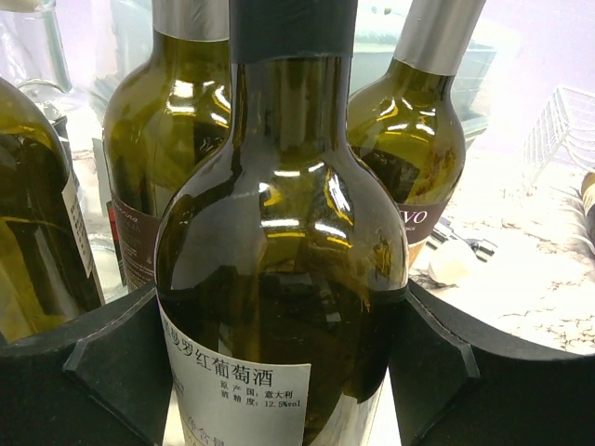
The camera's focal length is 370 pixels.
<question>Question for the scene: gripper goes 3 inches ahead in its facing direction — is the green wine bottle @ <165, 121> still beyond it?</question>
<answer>no</answer>
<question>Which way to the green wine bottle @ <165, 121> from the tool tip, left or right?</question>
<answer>left</answer>
